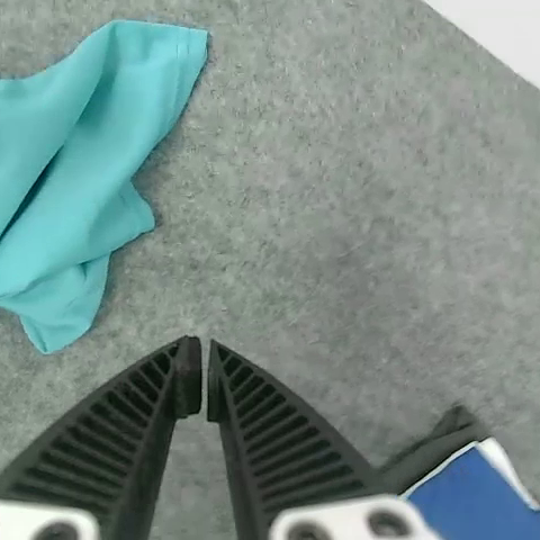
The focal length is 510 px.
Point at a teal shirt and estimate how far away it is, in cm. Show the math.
Location: (12, 201)
Edge pixels: (37, 73), (37, 349)
Apparent size = 349 - 73 = 276 px
True size ≈ 15.8 cm
Distance from the camera = focal length * true size / apparent size = 510 * 15.8 / 276 = 29.2 cm
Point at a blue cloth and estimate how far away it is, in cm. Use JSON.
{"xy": [478, 495], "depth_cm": 32.0}
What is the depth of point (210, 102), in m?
0.33
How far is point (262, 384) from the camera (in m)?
0.11
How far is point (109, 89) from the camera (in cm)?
30.2
